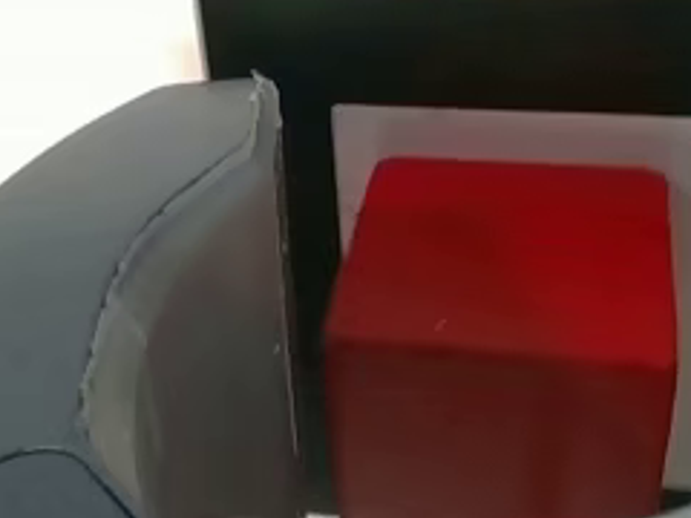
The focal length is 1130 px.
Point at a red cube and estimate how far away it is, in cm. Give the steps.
Location: (499, 329)
Edges: (326, 341), (674, 354)
Size in pixels = √((674 - 326)² + (354 - 341)²) = 348 px
Actual size ≈ 3.9 cm
Distance = focal length · actual size / size in pixels = 1130 · 3.9 / 348 = 12.7 cm
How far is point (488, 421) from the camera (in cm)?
12.9
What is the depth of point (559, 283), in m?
0.134
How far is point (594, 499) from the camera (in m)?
0.130
